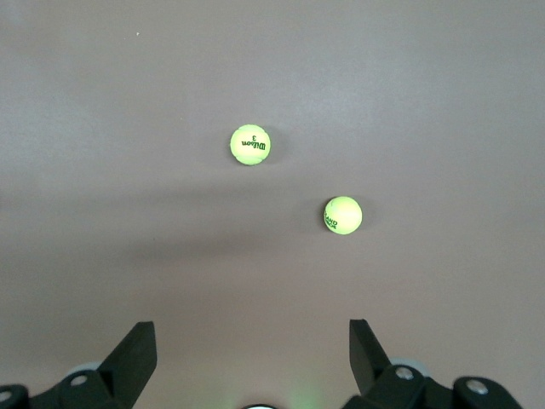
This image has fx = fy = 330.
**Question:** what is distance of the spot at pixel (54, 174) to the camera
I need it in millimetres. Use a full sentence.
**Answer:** The spot at pixel (54, 174) has a depth from the camera of 619 mm.

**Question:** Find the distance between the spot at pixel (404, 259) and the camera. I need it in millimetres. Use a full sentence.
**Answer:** In camera coordinates, the spot at pixel (404, 259) has a depth of 648 mm.

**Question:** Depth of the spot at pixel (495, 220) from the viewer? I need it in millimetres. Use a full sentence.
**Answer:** The distance between the camera and the spot at pixel (495, 220) comes out to 630 mm.

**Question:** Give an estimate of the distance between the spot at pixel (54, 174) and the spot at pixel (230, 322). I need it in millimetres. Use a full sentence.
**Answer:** distance from the spot at pixel (54, 174) to the spot at pixel (230, 322) is roughly 448 mm

